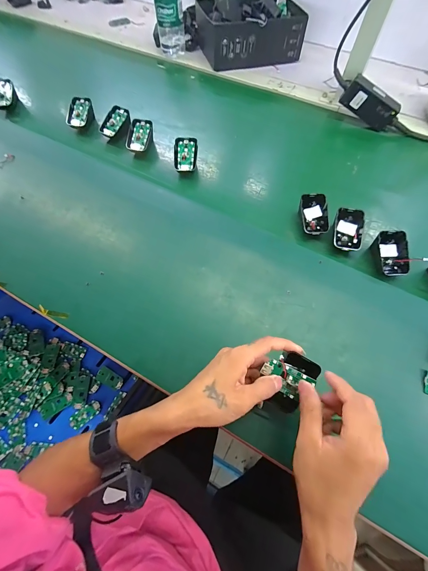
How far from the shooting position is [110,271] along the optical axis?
42.8 centimetres

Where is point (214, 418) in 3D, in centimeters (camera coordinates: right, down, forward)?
(0.0, 13.6, 27.0)

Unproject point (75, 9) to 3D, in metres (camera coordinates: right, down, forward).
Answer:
(-0.478, -0.952, 0.913)

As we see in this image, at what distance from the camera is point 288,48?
26.67 inches

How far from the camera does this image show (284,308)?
1.284 feet

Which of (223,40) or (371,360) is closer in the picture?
(371,360)

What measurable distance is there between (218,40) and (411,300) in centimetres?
70.6

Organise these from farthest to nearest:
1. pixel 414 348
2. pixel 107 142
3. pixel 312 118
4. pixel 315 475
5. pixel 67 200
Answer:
pixel 312 118, pixel 107 142, pixel 67 200, pixel 414 348, pixel 315 475

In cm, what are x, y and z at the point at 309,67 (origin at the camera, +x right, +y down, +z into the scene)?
(25.2, -57.7, 70.1)

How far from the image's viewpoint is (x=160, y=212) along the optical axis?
0.472 metres

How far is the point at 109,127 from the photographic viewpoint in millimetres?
553

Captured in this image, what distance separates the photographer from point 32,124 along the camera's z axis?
2.049 ft

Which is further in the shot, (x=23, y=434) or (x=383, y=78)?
(x=383, y=78)

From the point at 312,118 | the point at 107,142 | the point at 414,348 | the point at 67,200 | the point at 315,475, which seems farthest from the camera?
the point at 312,118

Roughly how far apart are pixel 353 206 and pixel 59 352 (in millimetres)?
772

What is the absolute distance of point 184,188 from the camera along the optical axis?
51.3cm

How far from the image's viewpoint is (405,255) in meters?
0.407

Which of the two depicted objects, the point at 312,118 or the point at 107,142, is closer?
the point at 107,142

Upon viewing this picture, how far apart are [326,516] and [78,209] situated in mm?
543

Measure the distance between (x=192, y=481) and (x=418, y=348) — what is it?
42.5 centimetres

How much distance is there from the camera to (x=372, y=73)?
694 mm

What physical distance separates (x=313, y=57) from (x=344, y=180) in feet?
1.188

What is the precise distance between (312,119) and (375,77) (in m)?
0.211
